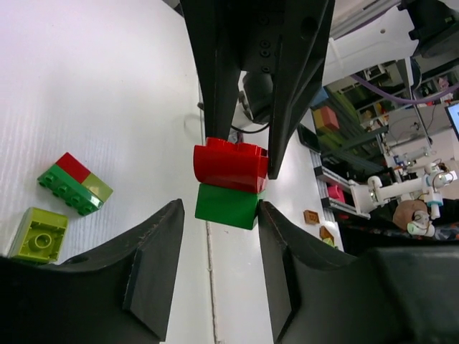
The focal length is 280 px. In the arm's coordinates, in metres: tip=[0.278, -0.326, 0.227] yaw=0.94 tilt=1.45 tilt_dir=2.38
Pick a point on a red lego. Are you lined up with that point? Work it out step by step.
Red lego: at (224, 164)
Going straight down, the gripper lands at: (219, 207)
Offset right in the image: about -0.018 m
Offset up in the image: about 0.011 m
Image right, in the arm's axes = (cos(yaw), sin(yaw)) = (cos(0.94), sin(0.94)) = (0.590, 0.808)
Image up, in the arm's axes = (-sin(yaw), cos(yaw)) = (-0.808, 0.590)
Move = offset right * image right + offset up * image up = -0.018 * (0.590, 0.808) + 0.011 * (-0.808, 0.590) = (-0.020, -0.008) m
New position = tip + move = (0.278, -0.326) + (-0.020, -0.008) = (0.258, -0.334) m
Distance to move = sqrt((-0.020)^2 + (-0.008)^2) = 0.022 m
Lined up (within 0.02 m)? 0.022 >= 0.02, so no
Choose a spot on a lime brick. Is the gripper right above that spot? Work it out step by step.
Lime brick: at (39, 238)
Going straight down, the gripper lands at: (219, 207)
Offset right in the image: about -0.037 m
Offset up in the image: about 0.017 m (as if seen from straight overhead; perspective puts the point's pixel below the landing spot)
Image right, in the arm's axes = (cos(yaw), sin(yaw)) = (cos(0.94), sin(0.94)) = (0.590, 0.808)
Image up, in the arm's axes = (-sin(yaw), cos(yaw)) = (-0.808, 0.590)
Move = offset right * image right + offset up * image up = -0.037 * (0.590, 0.808) + 0.017 * (-0.808, 0.590) = (-0.036, -0.020) m
New position = tip + move = (0.278, -0.326) + (-0.036, -0.020) = (0.242, -0.346) m
Distance to move = sqrt((-0.036)^2 + (-0.020)^2) = 0.041 m
Lined up (within 0.02 m)? 0.041 >= 0.02, so no
